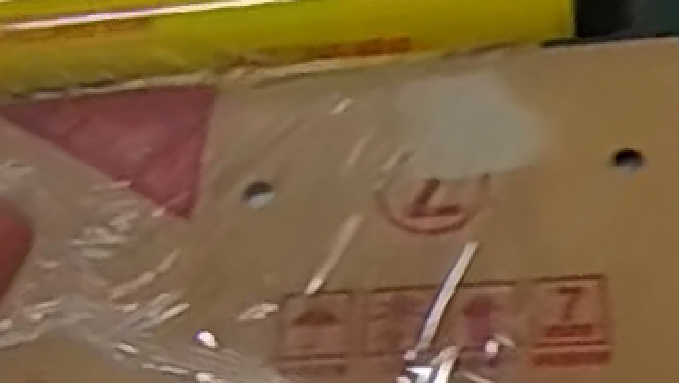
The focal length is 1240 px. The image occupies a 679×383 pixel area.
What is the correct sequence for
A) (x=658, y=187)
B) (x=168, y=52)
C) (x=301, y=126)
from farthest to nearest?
(x=168, y=52)
(x=301, y=126)
(x=658, y=187)

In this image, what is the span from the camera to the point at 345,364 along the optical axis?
0.424 m

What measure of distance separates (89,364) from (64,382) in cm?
1.0

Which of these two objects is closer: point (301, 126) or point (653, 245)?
point (653, 245)

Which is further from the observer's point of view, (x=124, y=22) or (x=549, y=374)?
(x=124, y=22)

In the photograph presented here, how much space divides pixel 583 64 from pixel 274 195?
13.6 centimetres

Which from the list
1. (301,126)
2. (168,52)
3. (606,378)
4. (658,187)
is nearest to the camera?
(606,378)

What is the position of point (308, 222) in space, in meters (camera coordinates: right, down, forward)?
(-0.011, 0.011, 0.462)

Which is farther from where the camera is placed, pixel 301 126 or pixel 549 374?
pixel 301 126

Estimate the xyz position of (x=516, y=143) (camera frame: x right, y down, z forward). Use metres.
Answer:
(0.068, -0.019, 0.476)

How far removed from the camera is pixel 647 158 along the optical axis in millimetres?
462

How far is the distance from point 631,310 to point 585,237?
3.5 cm

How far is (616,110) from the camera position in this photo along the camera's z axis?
47.5cm

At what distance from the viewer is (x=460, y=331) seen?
1.380 feet

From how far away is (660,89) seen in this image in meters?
0.476

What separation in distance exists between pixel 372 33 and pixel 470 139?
16.0cm

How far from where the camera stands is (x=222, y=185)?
48.4cm

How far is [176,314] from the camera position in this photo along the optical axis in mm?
446

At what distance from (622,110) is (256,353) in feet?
0.551

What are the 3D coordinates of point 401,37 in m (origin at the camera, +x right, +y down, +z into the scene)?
(0.031, -0.078, 0.628)

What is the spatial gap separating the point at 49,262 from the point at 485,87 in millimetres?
182

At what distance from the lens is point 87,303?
0.459 m

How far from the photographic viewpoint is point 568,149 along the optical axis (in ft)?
1.536
